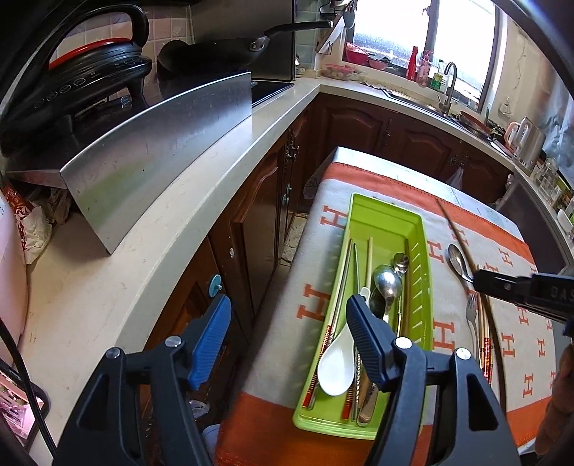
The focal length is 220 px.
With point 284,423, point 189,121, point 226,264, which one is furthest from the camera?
point 226,264

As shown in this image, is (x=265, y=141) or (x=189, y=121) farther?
(x=265, y=141)

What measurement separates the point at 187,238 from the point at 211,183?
0.07 metres

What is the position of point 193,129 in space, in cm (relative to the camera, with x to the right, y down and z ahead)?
(-11.0, -13.4, 22.3)

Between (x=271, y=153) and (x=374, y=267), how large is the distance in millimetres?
321

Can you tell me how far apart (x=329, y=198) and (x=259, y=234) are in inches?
8.71

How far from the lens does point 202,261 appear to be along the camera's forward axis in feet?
0.88

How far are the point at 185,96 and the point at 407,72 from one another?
4.852 feet

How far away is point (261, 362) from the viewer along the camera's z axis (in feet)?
0.65

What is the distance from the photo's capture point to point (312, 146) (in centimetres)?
96.7

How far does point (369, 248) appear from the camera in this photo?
0.29 meters

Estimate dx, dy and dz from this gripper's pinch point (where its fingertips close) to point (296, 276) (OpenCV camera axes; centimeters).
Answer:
(1.3, 0.6, 13.6)

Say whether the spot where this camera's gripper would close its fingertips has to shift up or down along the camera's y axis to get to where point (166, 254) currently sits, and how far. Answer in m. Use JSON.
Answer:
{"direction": "up", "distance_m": 0.025}

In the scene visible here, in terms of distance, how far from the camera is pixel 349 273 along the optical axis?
0.27 m

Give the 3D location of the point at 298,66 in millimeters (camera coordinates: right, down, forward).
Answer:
(62, -844, 812)

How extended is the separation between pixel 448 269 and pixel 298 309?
0.26m

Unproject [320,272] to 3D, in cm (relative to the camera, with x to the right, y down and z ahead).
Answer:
(4.3, 3.8, 27.2)

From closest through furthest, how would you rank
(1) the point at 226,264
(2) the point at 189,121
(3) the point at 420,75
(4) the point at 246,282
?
(2) the point at 189,121
(1) the point at 226,264
(4) the point at 246,282
(3) the point at 420,75

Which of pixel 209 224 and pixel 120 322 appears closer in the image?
pixel 120 322

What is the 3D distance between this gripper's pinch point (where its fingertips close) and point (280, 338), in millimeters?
107

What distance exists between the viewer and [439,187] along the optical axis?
18.12 inches

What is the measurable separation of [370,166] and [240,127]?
1.017 feet

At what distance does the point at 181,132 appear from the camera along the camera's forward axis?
20.2 cm

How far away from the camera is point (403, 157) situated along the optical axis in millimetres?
866

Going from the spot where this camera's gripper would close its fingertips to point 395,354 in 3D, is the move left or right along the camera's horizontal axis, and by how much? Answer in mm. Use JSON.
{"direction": "right", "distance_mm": 42}

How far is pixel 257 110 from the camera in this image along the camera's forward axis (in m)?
0.40

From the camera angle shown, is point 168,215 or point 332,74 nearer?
point 168,215
